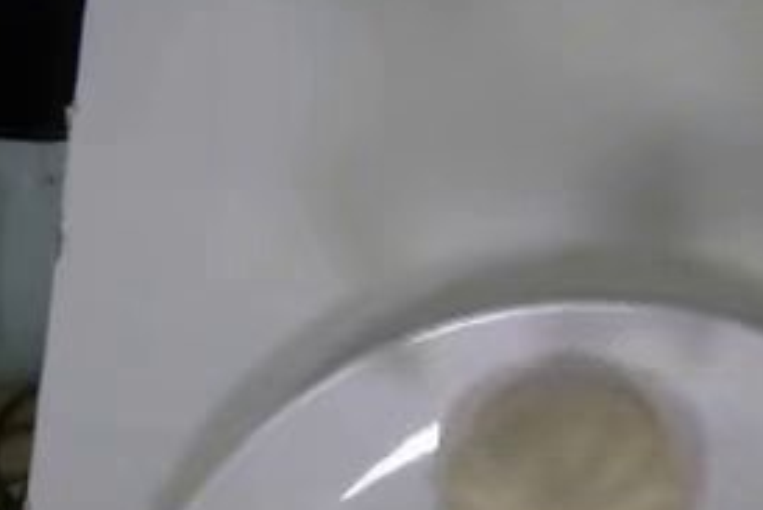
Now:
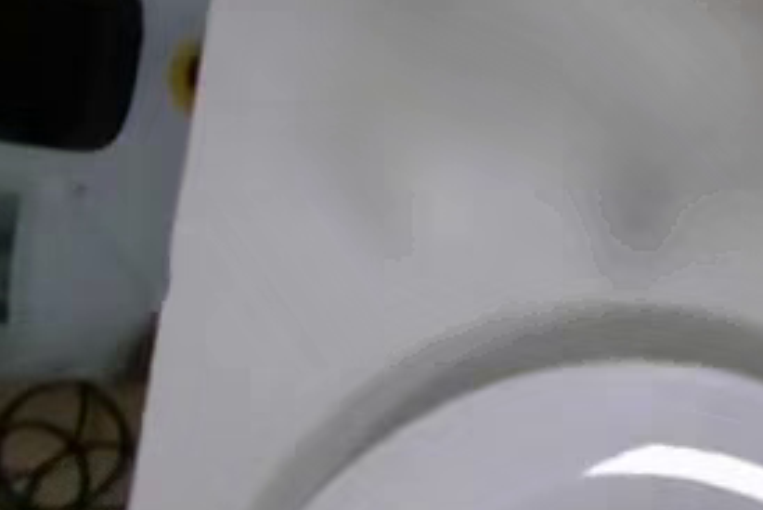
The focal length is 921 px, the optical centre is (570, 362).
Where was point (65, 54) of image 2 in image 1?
[26, 41]
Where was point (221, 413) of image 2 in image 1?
[132, 382]
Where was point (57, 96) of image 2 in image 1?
[20, 85]
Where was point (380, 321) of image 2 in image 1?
[301, 274]
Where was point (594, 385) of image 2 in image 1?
[537, 331]
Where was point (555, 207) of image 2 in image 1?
[490, 139]
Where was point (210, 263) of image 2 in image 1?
[113, 219]
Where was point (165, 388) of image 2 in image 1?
[70, 358]
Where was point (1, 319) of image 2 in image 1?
out of view
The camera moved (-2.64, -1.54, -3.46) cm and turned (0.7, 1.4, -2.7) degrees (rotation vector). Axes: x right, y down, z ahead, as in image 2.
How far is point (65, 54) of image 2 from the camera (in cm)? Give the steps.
In image 1: (26, 41)
Lens distortion: small
Corrected for the turn = (26, 41) rotated by (-0.7, -1.4, 2.7) degrees = (13, 23)
Parallax in x = 13 - 65 = -52 px
Pixels from centre = 13 - 570 = -557 px
Depth = (focal length * move right - pixels from centre * move ahead) / parallax = (921 * (-2.64) - (-557) * (-3.46)) / (-52) = (-2431.44 - 1927.22) / (-52) = -4358.66 / (-52) = 83.8 cm
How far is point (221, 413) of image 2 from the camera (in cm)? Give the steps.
In image 1: (132, 382)
Lens distortion: small
Corrected for the turn = (132, 382) rotated by (-0.7, -1.4, 2.7) degrees = (103, 372)
Parallax in x = 103 - 221 = -118 px
Pixels from centre = 103 - 570 = -467 px
Depth = (focal length * move right - pixels from centre * move ahead) / parallax = (921 * (-2.64) - (-467) * (-3.46)) / (-118) = (-2431.44 - 1615.82) / (-118) = -4047.26 / (-118) = 34.3 cm
